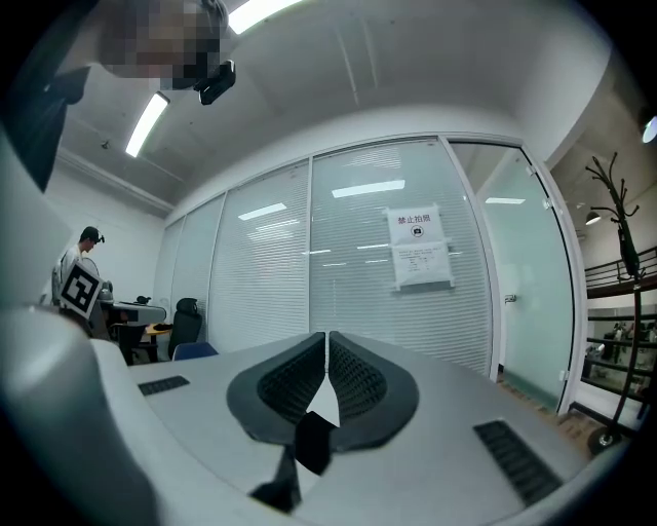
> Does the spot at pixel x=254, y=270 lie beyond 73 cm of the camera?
yes
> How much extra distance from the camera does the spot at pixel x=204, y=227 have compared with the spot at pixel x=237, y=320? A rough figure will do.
approx. 44 cm
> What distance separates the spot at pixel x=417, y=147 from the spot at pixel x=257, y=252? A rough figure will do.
approx. 139 cm
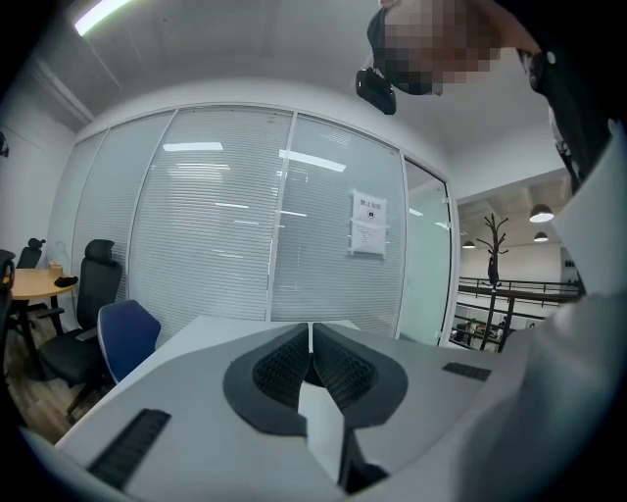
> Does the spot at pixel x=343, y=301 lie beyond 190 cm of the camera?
no
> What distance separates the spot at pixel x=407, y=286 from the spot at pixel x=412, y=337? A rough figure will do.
approx. 60 cm
